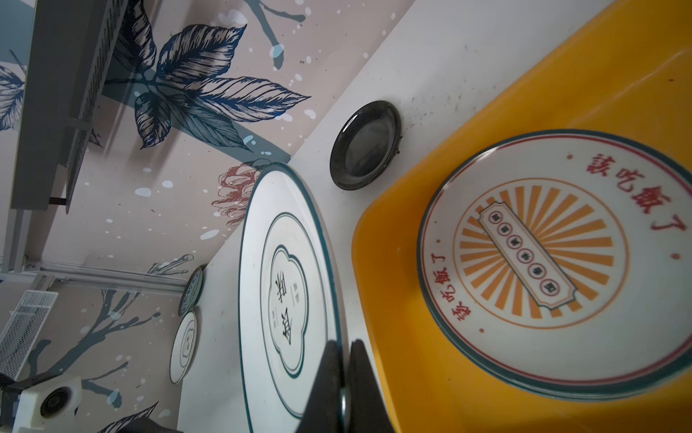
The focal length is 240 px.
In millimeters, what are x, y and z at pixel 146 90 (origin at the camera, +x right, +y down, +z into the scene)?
(-377, -218, 459)

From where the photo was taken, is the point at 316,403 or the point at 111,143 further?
the point at 111,143

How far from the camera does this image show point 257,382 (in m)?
0.188

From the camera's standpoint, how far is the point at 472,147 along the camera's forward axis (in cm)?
23.3

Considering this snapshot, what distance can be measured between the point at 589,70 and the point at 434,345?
0.262 meters

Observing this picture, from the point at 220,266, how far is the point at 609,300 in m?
0.813

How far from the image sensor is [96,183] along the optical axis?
0.556 meters

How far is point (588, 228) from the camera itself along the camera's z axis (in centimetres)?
16.7

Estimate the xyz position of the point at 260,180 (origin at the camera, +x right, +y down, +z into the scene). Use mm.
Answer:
(-59, -21, 170)

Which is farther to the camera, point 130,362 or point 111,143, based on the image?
point 130,362

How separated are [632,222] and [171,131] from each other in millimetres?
688

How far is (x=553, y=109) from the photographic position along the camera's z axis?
0.215 m

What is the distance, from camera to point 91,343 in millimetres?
652

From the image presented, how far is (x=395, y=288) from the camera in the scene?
28.1 centimetres

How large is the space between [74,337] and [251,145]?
2.206 feet

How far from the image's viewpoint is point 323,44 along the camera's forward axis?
47.7 cm

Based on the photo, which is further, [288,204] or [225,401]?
[225,401]
